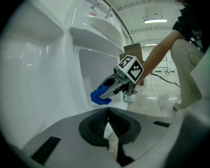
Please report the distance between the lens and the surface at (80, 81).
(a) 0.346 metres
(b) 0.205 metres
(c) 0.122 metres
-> (c)
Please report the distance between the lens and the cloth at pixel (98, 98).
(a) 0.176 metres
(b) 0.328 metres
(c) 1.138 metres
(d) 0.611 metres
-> (a)
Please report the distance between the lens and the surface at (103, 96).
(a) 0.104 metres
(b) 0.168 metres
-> (b)
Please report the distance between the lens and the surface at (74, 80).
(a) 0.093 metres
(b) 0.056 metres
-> (a)
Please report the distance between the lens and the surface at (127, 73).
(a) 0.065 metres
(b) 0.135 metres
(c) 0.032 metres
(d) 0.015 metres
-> (b)
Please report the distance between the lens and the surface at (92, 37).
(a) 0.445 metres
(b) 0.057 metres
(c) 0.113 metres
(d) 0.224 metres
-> (c)
